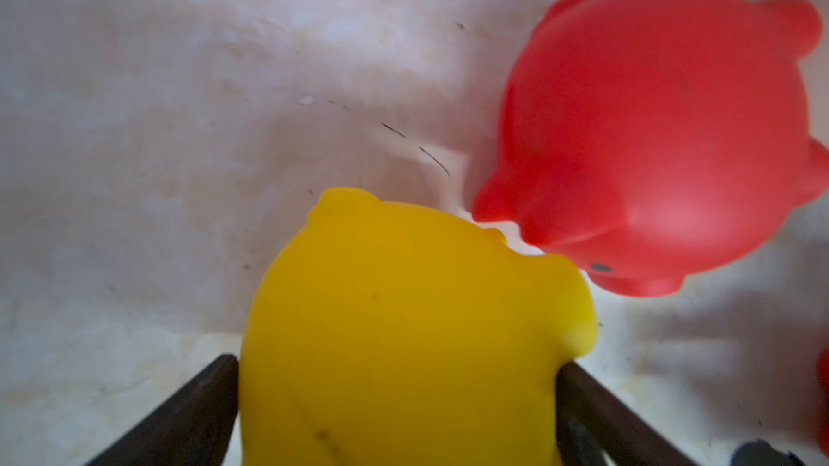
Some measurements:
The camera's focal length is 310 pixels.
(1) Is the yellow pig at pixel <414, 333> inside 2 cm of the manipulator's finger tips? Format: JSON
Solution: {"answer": false}
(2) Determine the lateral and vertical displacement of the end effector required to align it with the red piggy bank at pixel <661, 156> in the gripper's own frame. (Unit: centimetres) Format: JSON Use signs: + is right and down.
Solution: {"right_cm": 8.6, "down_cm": -5.4}
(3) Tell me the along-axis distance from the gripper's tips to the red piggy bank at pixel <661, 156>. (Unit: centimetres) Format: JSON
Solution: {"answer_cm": 3.1}
